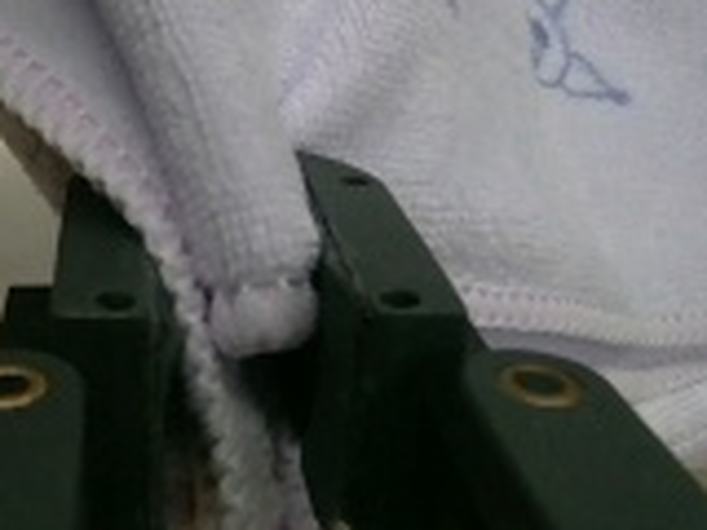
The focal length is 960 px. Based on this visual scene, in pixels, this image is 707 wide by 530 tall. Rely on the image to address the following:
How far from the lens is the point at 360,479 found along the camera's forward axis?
0.084 meters

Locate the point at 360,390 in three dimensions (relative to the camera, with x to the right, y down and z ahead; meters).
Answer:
(0.000, 0.010, 0.082)

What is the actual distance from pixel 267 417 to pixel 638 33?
111 mm

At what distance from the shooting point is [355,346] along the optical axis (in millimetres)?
81

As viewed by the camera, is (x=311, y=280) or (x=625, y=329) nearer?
(x=311, y=280)

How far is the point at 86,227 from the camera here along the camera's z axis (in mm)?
88

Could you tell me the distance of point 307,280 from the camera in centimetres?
9.2

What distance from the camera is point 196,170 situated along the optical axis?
0.089 m

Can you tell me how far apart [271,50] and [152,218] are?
0.077ft

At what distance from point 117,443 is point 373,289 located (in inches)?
0.97

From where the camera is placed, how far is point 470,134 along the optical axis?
131 mm

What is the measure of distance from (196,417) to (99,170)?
0.025 metres

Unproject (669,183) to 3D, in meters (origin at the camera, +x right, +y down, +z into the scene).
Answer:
(0.047, -0.013, 0.164)

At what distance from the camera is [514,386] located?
0.251 feet

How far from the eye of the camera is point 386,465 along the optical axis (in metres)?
0.084

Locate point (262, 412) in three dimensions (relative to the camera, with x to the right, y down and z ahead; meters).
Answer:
(-0.009, 0.014, 0.096)

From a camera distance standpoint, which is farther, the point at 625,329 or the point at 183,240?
the point at 625,329

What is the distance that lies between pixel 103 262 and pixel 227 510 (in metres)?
0.027

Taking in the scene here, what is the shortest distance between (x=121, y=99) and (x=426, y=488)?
0.148 ft

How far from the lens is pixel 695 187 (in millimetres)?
164
